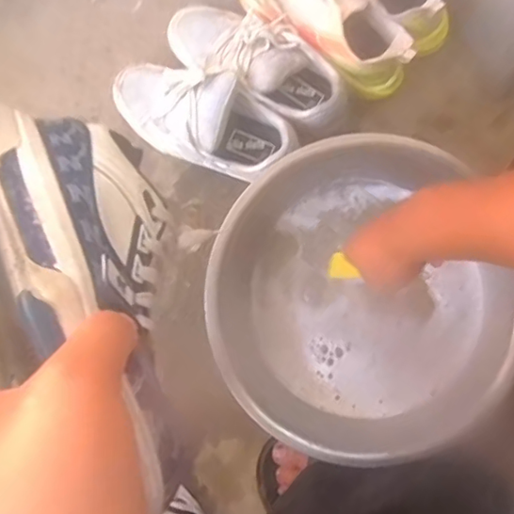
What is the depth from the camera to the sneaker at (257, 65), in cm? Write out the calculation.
Edges: (172, 16), (346, 110)
Real span parallel to the image plane ≈ 25.7 cm
Span in the image = √((346 − 172)² + (110 − 16)²) = 198 px
Focal length ≈ 570 px
Depth = focal length × real span / span in the image = 570 × 25.7 / 198 = 74.0 cm
